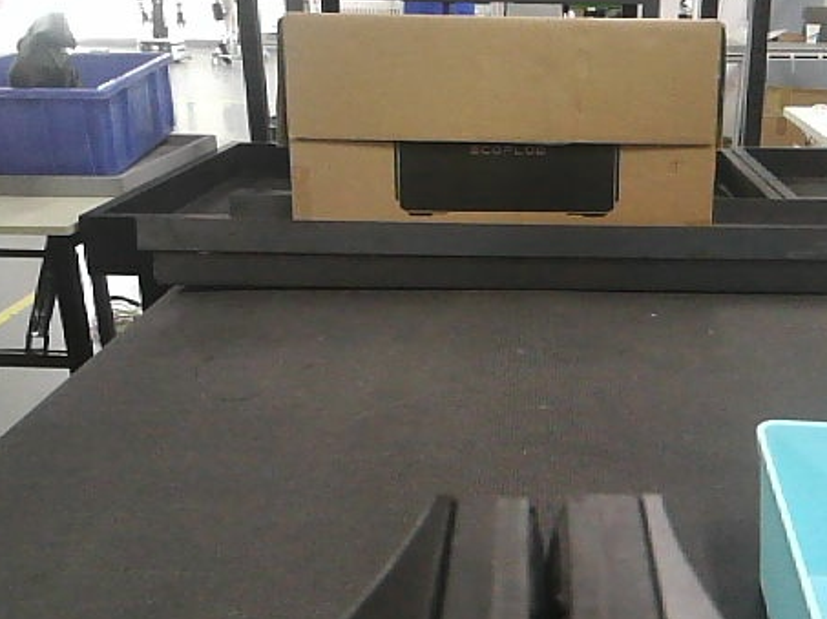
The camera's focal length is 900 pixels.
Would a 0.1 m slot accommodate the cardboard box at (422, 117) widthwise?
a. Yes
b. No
b

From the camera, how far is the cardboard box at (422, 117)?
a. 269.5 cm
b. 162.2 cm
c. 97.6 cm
c

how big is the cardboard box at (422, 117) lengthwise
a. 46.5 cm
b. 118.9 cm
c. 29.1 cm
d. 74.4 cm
a

